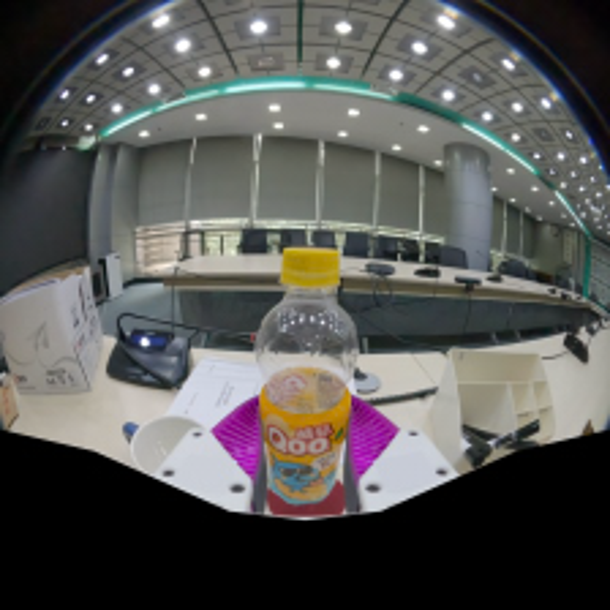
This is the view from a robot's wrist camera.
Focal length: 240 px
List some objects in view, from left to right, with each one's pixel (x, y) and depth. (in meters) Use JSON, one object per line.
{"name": "white cup", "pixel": [153, 442], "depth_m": 0.188}
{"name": "white paper sheet", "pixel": [216, 388], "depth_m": 0.363}
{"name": "long conference table", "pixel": [230, 292], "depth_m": 1.708}
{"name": "black office chair", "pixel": [254, 241], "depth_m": 4.283}
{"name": "black office chair", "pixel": [290, 238], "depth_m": 4.405}
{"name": "black office chair", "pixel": [322, 238], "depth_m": 4.692}
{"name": "black office chair", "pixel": [355, 243], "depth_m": 4.600}
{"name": "black office chair", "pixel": [388, 249], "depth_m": 4.907}
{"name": "black office chair", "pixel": [409, 251], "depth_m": 5.303}
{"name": "black office chair", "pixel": [431, 251], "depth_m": 5.409}
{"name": "black office chair", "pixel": [456, 257], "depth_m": 2.727}

